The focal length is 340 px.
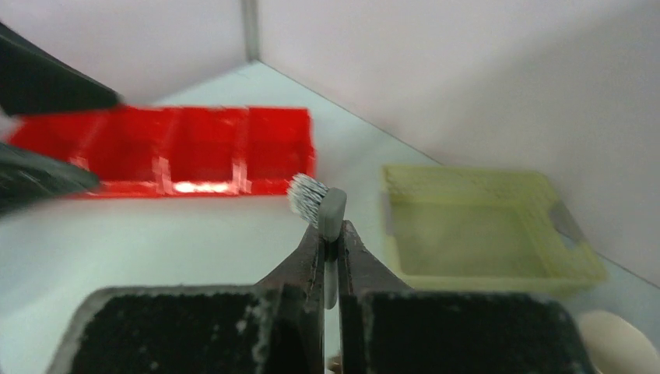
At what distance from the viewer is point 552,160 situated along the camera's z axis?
1.840 feet

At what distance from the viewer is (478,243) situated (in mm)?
555

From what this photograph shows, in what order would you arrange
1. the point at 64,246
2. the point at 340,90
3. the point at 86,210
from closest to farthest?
the point at 64,246 → the point at 86,210 → the point at 340,90

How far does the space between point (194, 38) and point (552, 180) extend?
0.816 metres

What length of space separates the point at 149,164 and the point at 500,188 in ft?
2.090

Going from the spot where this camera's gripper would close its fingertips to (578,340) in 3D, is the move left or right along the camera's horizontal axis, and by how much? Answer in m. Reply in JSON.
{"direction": "right", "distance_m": 0.025}

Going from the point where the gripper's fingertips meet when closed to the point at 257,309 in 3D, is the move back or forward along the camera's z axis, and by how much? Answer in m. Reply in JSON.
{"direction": "back", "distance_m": 0.116}

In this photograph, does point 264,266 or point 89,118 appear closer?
point 264,266

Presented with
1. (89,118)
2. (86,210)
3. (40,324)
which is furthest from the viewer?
(89,118)

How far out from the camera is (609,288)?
0.526 meters

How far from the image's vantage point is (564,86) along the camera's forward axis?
0.496 m

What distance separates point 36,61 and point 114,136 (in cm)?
41.7

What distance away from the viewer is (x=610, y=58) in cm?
44.5

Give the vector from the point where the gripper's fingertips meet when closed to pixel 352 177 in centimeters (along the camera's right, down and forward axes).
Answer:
(3.8, -3.9, 49.2)

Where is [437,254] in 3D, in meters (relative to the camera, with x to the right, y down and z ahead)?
(0.168, 0.105, 0.534)

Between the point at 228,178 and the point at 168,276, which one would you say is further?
the point at 228,178

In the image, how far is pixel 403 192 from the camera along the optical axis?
1.936 ft

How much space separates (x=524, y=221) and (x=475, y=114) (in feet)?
0.687

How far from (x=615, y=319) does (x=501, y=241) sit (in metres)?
0.207

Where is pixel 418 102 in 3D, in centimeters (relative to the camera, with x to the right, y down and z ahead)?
(17.3, -17.4, 67.6)

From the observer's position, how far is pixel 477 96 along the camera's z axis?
590mm

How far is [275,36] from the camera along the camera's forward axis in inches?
33.62

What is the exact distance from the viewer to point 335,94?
32.16 inches

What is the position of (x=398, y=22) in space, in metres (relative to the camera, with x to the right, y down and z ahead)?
(0.121, -0.308, 0.617)

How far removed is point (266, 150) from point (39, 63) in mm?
453

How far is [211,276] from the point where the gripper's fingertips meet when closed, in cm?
38.6

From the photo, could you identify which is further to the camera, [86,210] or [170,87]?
[170,87]
